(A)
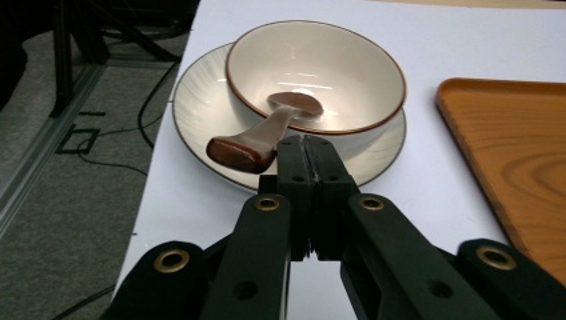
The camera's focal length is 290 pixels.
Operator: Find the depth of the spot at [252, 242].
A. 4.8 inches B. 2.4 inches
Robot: B
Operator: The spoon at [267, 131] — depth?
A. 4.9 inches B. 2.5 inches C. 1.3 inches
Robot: A
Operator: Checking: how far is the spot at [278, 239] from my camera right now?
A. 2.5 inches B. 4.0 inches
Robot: A
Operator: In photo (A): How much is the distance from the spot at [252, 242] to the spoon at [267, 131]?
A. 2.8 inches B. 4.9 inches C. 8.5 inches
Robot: A
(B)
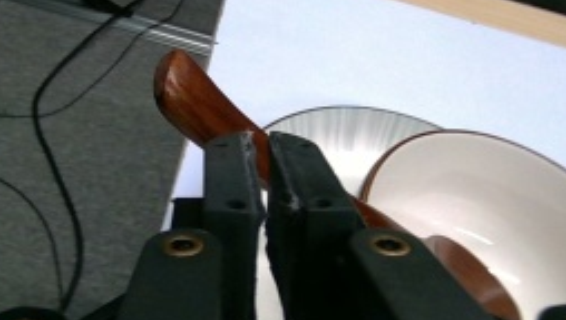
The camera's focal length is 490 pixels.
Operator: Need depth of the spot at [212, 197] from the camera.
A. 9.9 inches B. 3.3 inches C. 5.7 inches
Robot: B
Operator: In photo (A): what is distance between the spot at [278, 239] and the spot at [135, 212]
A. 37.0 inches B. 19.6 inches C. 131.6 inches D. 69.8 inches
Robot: A
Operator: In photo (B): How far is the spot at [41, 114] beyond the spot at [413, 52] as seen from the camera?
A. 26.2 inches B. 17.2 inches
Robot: A
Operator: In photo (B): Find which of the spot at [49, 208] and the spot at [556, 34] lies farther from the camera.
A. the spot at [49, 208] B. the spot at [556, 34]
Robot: A
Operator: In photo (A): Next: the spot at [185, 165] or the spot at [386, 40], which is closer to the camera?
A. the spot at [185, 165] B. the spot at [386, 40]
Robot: A
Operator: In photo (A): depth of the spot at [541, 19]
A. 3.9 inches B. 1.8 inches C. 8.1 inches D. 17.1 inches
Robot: D
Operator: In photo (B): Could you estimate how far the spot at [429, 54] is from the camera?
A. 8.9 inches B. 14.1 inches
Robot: B
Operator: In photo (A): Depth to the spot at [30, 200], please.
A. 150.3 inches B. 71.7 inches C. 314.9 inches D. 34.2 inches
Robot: D
